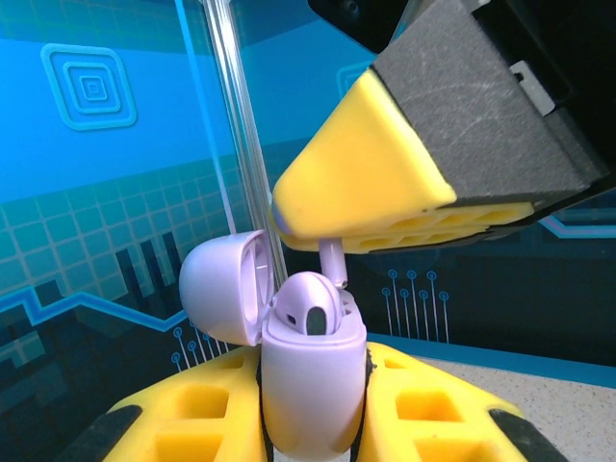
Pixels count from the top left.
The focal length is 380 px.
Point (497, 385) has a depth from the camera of 559 mm.
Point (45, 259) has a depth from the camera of 486 mm.
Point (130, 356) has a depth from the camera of 579 mm.
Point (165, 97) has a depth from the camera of 641 mm.
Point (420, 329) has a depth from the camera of 718 mm.
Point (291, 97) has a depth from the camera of 713 mm.
